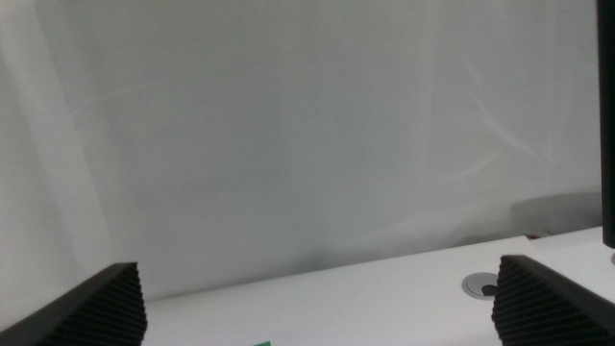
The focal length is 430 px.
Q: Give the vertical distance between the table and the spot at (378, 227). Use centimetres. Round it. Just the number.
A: 5
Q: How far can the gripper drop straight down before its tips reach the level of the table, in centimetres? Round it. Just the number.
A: 28
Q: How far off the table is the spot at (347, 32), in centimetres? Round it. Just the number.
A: 33
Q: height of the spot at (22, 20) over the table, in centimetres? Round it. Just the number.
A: 40
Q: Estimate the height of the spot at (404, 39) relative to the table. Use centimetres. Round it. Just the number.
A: 31
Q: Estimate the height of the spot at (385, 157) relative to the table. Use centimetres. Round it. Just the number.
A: 15
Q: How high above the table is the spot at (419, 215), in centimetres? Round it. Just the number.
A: 5
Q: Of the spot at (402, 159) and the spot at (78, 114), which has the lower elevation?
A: spot at (402, 159)
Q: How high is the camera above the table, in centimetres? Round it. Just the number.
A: 35
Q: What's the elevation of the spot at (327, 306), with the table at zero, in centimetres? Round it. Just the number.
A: 0
